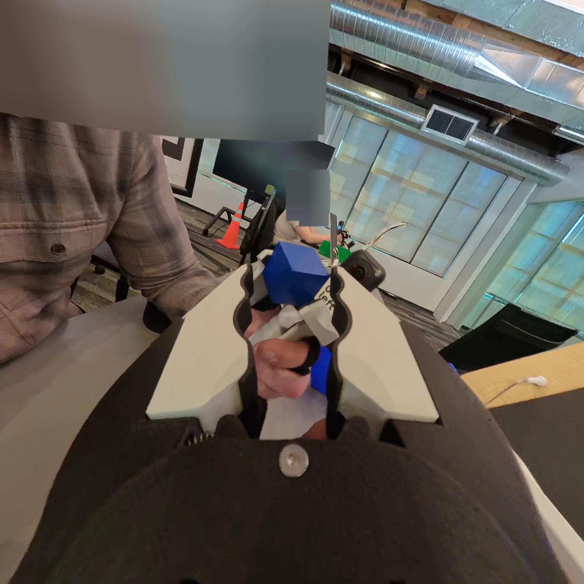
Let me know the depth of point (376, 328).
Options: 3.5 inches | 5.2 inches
3.5 inches

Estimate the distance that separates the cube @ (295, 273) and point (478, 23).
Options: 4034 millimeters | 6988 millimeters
4034 millimeters

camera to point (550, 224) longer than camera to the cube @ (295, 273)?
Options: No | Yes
Yes

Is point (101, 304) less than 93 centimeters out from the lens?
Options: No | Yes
No

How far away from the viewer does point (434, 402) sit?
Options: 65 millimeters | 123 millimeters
65 millimeters

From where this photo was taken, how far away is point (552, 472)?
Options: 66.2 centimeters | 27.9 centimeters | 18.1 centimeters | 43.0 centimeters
18.1 centimeters

